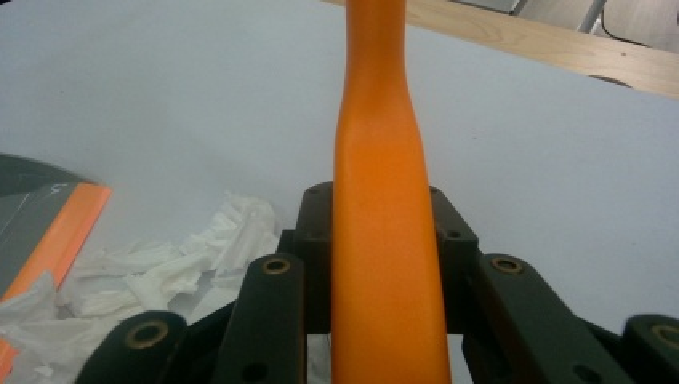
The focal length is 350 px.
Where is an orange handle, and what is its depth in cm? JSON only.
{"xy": [389, 348], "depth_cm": 6.4}
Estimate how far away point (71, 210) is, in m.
0.190
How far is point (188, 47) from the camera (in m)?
0.290
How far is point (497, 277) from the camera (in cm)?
6.8
